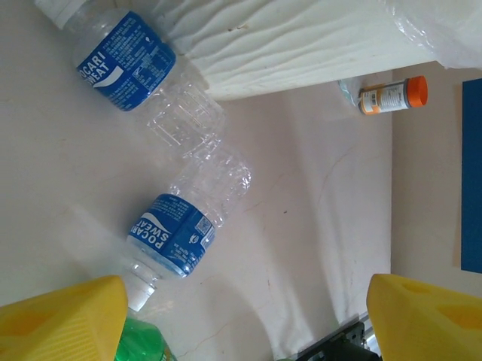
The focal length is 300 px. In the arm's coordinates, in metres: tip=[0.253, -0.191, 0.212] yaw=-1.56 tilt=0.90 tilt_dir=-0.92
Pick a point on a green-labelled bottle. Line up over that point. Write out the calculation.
Green-labelled bottle: pixel (143, 342)
Going straight down, the gripper lands at: (70, 233)
Gap right in the image ≈ 0.037 m
Gap up in the image ≈ -0.082 m
Image right, in the arm's axes = (cos(yaw), sin(yaw)) = (cos(-1.56), sin(-1.56)) = (0.011, -1.000)
Image up, in the arm's axes = (-sin(yaw), cos(yaw)) = (1.000, 0.011)
Move = gap right × image right + gap up × image up = 0.037 × (0.011, -1.000) + (-0.082) × (1.000, 0.011) = (-0.082, -0.038) m
New position = tip + move = (0.253, -0.191) + (-0.082, -0.038) = (0.171, -0.229) m
Distance to move = √((-0.082)² + (-0.038)²) = 0.090 m
Lined up before moving (within 0.02 m)? 0.090 ≥ 0.02, so no
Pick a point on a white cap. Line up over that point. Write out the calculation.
White cap: pixel (59, 10)
Going straight down, the gripper lands at: (70, 233)
Gap right in the image ≈ -0.018 m
Gap up in the image ≈ 0.156 m
Image right, in the arm's axes = (cos(yaw), sin(yaw)) = (cos(-1.56), sin(-1.56)) = (0.011, -1.000)
Image up, in the arm's axes = (-sin(yaw), cos(yaw)) = (1.000, 0.011)
Move = gap right × image right + gap up × image up = -0.018 × (0.011, -1.000) + 0.156 × (1.000, 0.011) = (0.156, 0.020) m
New position = tip + move = (0.253, -0.191) + (0.156, 0.020) = (0.409, -0.171) m
Distance to move = √(0.156² + 0.020²) = 0.157 m
Lined up before moving (within 0.02 m)? 0.157 ≥ 0.02, so no
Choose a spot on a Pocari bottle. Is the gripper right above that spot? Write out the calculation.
Pocari bottle: pixel (119, 56)
Going straight down, the gripper lands at: (70, 233)
Gap right in the image ≈ 0.012 m
Gap up in the image ≈ 0.125 m
Image right, in the arm's axes = (cos(yaw), sin(yaw)) = (cos(-1.56), sin(-1.56)) = (0.011, -1.000)
Image up, in the arm's axes = (-sin(yaw), cos(yaw)) = (1.000, 0.011)
Move = gap right × image right + gap up × image up = 0.012 × (0.011, -1.000) + 0.125 × (1.000, 0.011) = (0.125, -0.011) m
New position = tip + move = (0.253, -0.191) + (0.125, -0.011) = (0.378, -0.202) m
Distance to move = √(0.125² + (-0.011)²) = 0.125 m
Lined up (within 0.02 m)? 0.125 ≥ 0.02, so no
